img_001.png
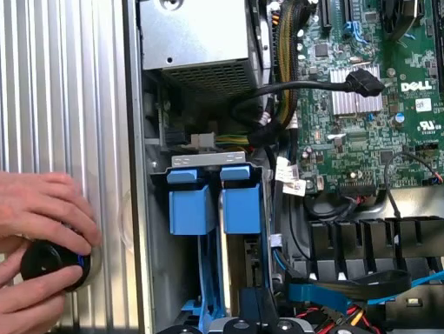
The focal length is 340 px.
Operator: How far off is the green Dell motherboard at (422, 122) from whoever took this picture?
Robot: approximately 31 centimetres
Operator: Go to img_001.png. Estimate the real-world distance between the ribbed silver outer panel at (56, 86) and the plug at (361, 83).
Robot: approximately 34 centimetres
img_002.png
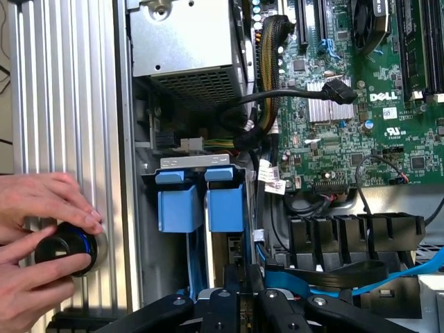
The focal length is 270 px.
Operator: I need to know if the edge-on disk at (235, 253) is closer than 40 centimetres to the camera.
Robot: yes
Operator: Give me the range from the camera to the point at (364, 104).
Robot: approximately 28 centimetres
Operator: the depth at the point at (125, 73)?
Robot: approximately 17 centimetres
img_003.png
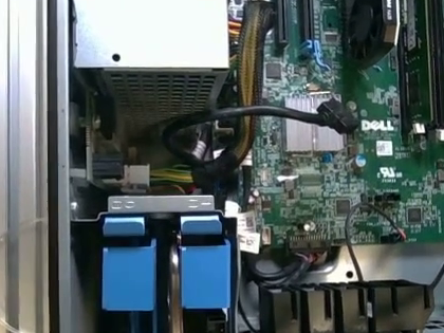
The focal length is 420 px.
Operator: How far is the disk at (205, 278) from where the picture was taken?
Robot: approximately 17 centimetres
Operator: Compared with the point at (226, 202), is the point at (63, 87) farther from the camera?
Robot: no
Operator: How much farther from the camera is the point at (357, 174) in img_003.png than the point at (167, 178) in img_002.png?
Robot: 16 centimetres
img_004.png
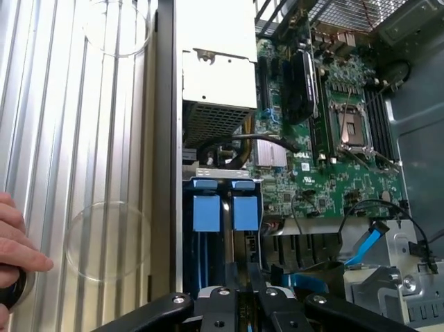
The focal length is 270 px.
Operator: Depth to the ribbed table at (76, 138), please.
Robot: approximately 34 centimetres
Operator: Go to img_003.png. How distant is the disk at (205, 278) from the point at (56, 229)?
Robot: approximately 6 centimetres
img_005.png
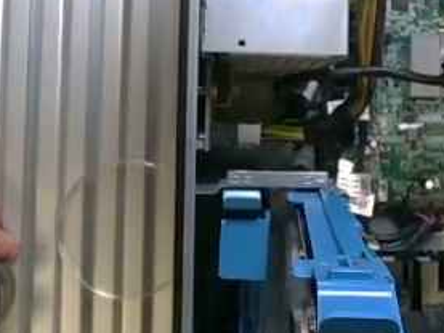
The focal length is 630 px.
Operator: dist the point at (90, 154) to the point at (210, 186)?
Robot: approximately 18 centimetres
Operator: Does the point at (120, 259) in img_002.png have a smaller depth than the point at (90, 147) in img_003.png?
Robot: no
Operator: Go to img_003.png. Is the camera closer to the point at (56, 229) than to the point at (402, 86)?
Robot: yes
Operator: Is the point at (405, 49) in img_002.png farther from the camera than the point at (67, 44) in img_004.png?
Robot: no
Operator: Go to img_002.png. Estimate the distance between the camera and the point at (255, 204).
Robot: approximately 22 centimetres
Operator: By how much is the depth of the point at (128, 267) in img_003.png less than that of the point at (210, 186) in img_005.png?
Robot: 12 centimetres
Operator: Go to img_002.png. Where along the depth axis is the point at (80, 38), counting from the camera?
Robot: approximately 37 centimetres
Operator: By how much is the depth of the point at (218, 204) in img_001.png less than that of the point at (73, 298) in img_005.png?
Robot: 23 centimetres
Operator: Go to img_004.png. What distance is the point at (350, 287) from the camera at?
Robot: approximately 29 centimetres
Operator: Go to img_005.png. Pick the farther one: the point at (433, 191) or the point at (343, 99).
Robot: the point at (433, 191)
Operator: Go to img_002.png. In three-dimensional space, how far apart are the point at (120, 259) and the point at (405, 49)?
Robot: approximately 40 centimetres
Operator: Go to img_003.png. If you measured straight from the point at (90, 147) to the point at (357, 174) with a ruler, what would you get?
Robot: approximately 22 centimetres
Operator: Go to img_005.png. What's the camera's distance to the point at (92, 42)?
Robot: approximately 44 centimetres
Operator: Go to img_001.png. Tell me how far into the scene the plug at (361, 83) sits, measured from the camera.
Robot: approximately 25 centimetres
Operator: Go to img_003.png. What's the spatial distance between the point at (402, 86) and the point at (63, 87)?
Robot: approximately 27 centimetres
